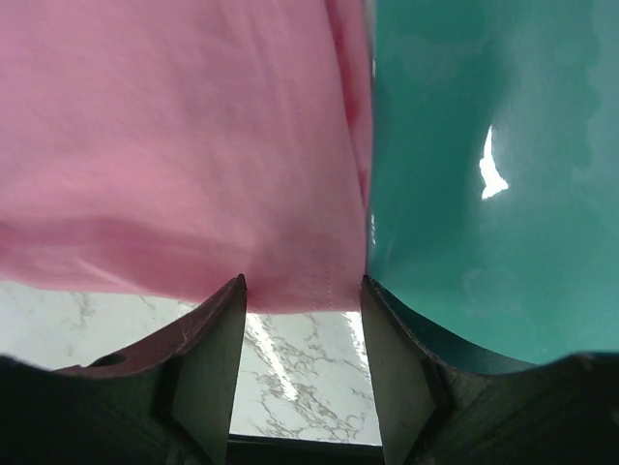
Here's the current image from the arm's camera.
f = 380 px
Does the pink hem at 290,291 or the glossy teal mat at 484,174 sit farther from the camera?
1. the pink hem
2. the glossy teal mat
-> 1
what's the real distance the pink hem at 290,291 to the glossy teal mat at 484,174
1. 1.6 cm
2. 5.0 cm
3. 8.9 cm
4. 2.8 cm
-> 3
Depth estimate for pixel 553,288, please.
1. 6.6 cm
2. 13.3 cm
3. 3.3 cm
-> 2
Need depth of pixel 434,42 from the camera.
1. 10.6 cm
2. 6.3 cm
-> 1
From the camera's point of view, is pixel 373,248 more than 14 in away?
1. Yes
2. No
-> 2
